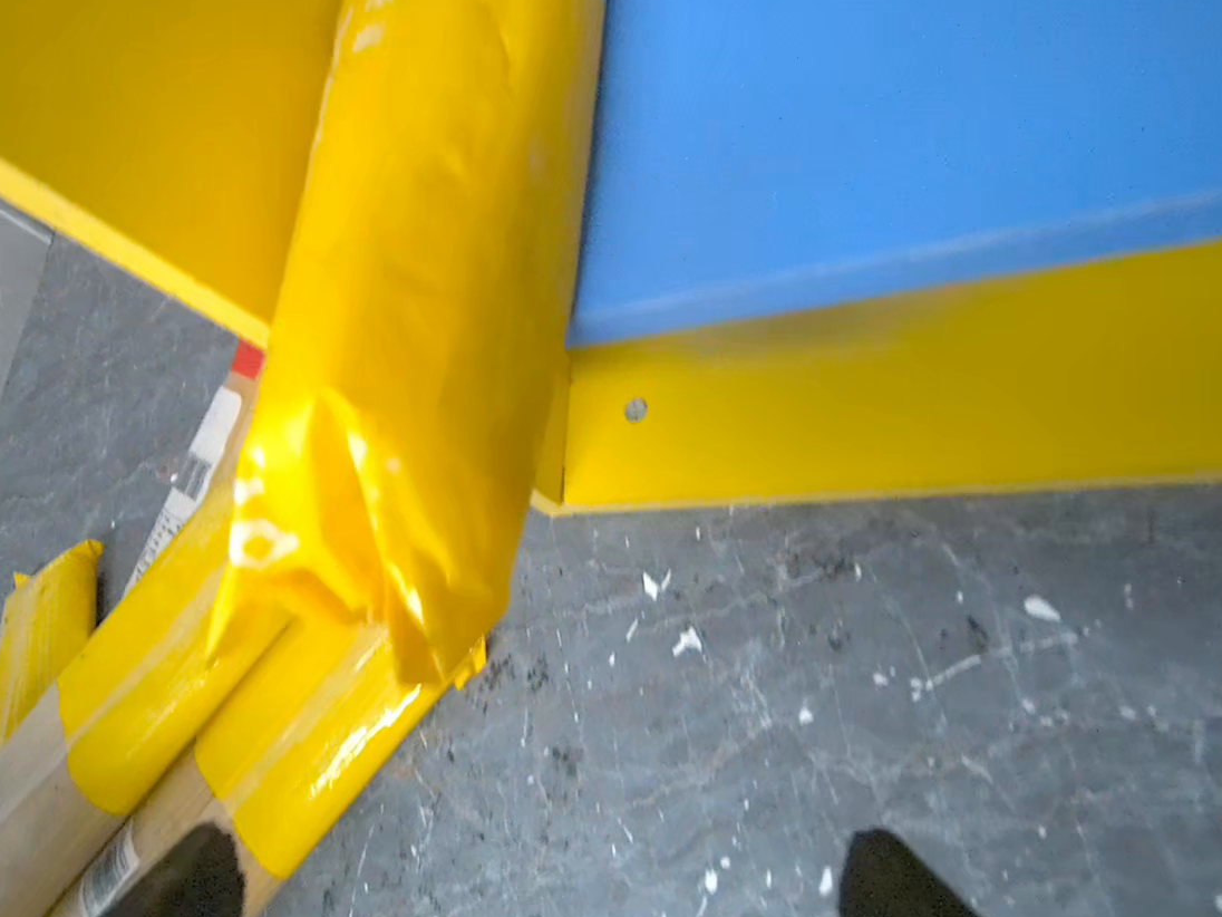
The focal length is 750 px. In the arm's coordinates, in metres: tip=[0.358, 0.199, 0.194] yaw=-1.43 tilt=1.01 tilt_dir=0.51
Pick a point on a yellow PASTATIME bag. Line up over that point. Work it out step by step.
Yellow PASTATIME bag: pixel (434, 285)
Where the gripper would land: (816, 826)
Error right in the image ≈ -0.020 m
Error up in the image ≈ 0.088 m
Image right, in the arm's axes = (cos(yaw), sin(yaw)) = (cos(-1.43), sin(-1.43)) = (0.140, -0.990)
Image up, in the arm's axes = (-sin(yaw), cos(yaw)) = (0.990, 0.140)
Move = error right × image right + error up × image up = -0.020 × (0.140, -0.990) + 0.088 × (0.990, 0.140) = (0.084, 0.032) m
Target = tip + move = (0.358, 0.199) + (0.084, 0.032) = (0.442, 0.231) m
Length of the move = √(0.084² + 0.032²) = 0.090 m
Already lined up (within 0.02 m)? 0.090 ≥ 0.02, so no
